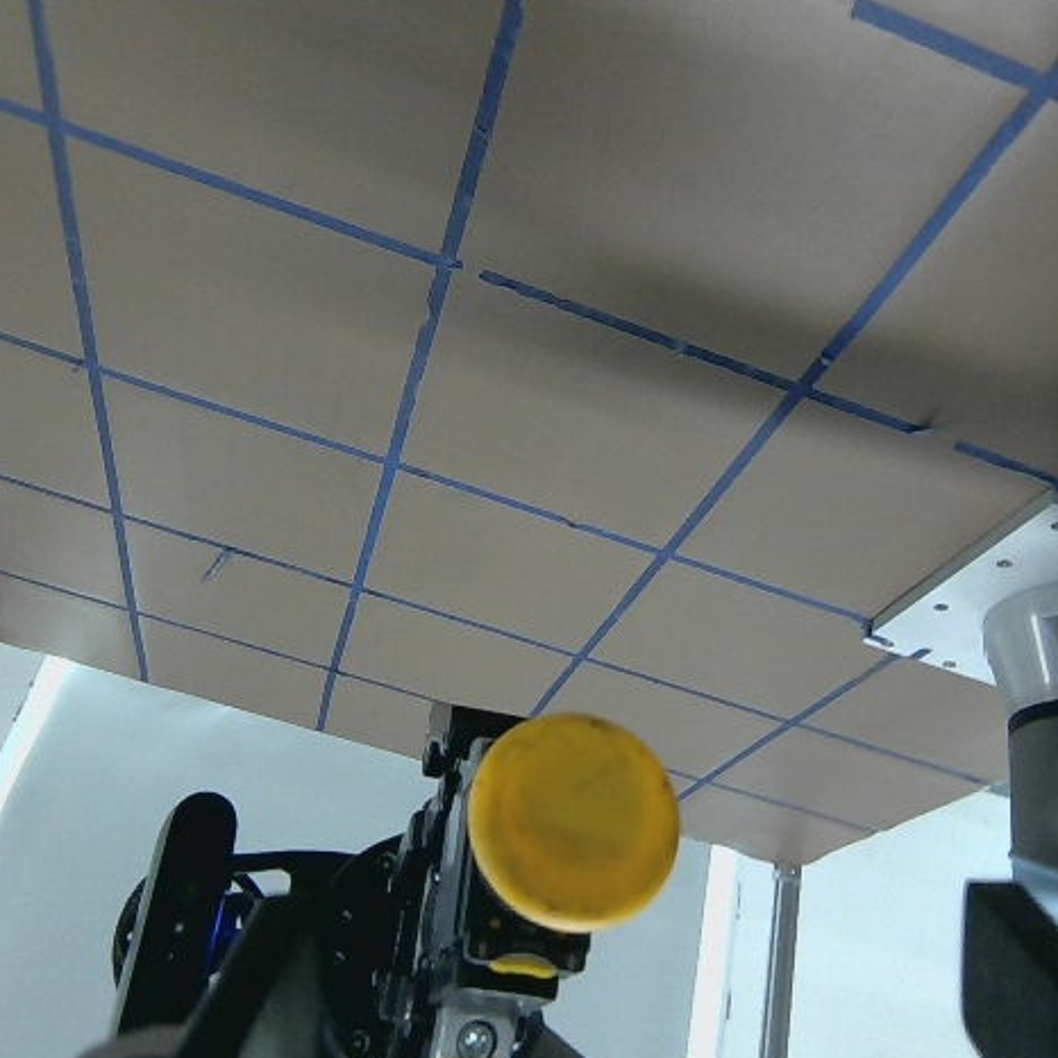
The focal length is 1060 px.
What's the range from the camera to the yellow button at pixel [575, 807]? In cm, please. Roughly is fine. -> 18 cm
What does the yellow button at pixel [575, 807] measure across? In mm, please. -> 36 mm
